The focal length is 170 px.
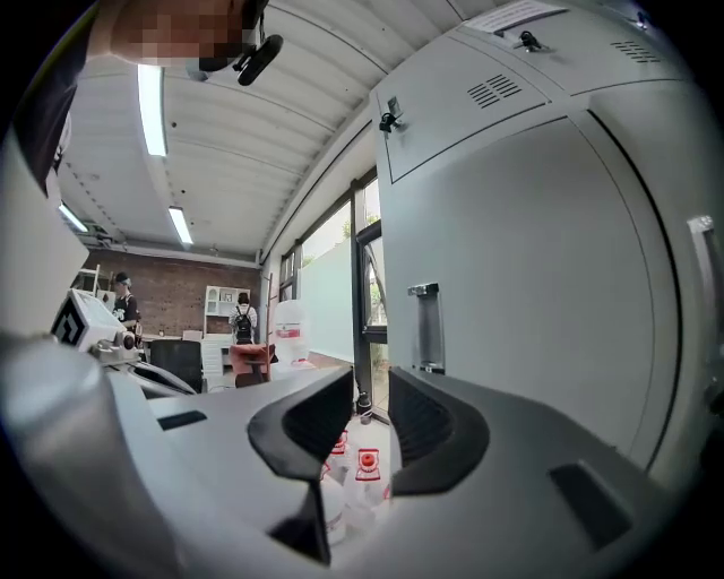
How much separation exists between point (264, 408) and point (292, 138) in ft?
7.019

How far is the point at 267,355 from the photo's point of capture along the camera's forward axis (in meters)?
1.686

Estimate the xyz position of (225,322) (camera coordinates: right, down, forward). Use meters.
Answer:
(-3.208, 0.842, 3.228)

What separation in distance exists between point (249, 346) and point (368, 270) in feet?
6.002

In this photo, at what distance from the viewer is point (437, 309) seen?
183mm

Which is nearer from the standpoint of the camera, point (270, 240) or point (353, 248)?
point (353, 248)

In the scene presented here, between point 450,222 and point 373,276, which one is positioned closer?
point 450,222

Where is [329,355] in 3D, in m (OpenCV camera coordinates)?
(-0.415, 0.792, 1.846)

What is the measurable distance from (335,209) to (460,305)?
2.209 meters

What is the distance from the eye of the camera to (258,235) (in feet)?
10.336

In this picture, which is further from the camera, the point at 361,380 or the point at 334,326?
the point at 334,326

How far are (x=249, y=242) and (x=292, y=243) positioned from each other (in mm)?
1201

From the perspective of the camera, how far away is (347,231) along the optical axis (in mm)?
1863

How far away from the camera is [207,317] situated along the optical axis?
9.770 feet

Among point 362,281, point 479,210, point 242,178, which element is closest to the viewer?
point 479,210

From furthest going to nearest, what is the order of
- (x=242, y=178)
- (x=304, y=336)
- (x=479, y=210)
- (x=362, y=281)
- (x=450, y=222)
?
(x=242, y=178)
(x=362, y=281)
(x=304, y=336)
(x=450, y=222)
(x=479, y=210)

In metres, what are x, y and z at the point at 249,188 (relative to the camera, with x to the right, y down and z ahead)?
(-1.599, -1.340, 1.892)

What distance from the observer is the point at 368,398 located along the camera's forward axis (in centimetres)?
114.8

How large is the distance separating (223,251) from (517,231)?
4731 mm

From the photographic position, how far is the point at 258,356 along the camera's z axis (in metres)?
1.915

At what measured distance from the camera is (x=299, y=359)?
1.151 meters

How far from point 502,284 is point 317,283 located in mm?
2243

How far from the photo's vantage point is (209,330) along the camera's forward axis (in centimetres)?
297.1
